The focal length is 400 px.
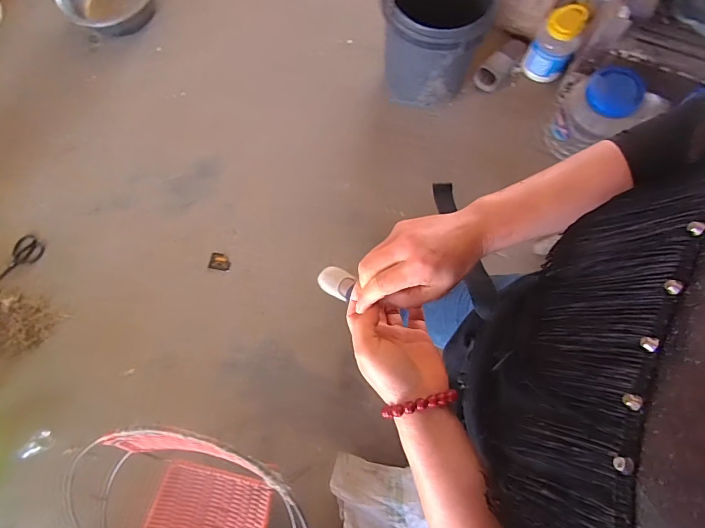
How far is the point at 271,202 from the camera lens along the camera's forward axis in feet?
5.080

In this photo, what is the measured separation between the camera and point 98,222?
4.909 feet

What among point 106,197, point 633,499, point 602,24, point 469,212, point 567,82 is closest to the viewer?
point 633,499

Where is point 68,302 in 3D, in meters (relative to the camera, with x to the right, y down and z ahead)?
(-1.016, 0.138, 1.431)

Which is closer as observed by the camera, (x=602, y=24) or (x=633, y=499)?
(x=633, y=499)

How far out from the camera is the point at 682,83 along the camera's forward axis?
1.288 meters

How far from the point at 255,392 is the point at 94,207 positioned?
3.218ft

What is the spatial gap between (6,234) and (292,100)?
1.243 meters

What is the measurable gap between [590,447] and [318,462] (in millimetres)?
1220

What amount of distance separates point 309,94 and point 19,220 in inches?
49.31

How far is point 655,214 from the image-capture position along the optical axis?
234 mm

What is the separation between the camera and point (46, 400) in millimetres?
1330

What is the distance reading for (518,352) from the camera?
0.945 feet

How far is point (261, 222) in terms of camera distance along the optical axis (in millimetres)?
1521

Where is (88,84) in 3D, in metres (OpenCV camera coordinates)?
(-1.101, -0.747, 1.672)

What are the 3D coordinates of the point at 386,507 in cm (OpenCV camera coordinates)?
(9.3, 67.0, 110.2)

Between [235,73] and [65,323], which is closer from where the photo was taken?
[65,323]

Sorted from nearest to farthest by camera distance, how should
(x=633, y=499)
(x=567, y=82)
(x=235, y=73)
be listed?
(x=633, y=499)
(x=567, y=82)
(x=235, y=73)

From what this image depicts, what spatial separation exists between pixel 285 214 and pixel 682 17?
1.468 metres

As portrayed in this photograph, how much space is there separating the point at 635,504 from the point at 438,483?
16.2cm

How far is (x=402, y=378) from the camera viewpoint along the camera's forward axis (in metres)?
0.334

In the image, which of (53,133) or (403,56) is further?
(53,133)

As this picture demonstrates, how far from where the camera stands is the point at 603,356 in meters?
0.217
